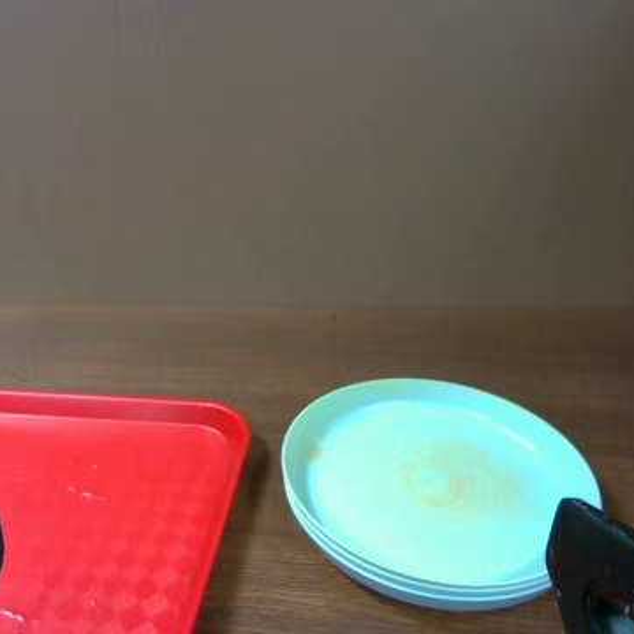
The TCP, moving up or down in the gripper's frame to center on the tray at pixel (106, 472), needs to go 187 mm down.
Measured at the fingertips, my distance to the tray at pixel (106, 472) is 321 mm.
